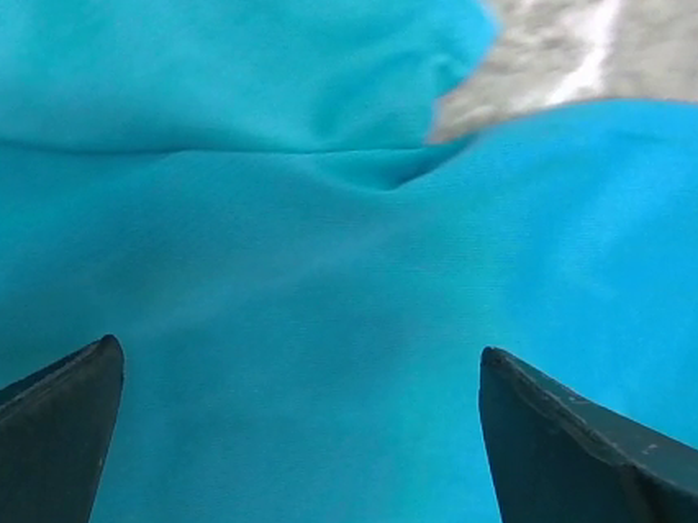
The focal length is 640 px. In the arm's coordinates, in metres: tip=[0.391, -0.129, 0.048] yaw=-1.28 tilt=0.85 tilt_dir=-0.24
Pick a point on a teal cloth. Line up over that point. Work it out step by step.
Teal cloth: pixel (131, 113)
Spot straight below the gripper: (245, 328)
Gap right in the image ≈ -0.029 m
Gap up in the image ≈ 0.056 m
Image right, in the arm's axes = (cos(yaw), sin(yaw)) = (cos(-1.28), sin(-1.28)) = (0.287, -0.958)
Image up, in the arm's axes = (-sin(yaw), cos(yaw)) = (0.958, 0.287)
Move = gap right · image right + gap up · image up = -0.029 · (0.287, -0.958) + 0.056 · (0.958, 0.287) = (0.045, 0.044) m
Target = tip + move = (0.391, -0.129) + (0.045, 0.044) = (0.436, -0.085) m
Length of the move = √(0.045² + 0.044²) = 0.063 m
Lined up before moving (within 0.02 m)? 0.063 ≥ 0.02, so no
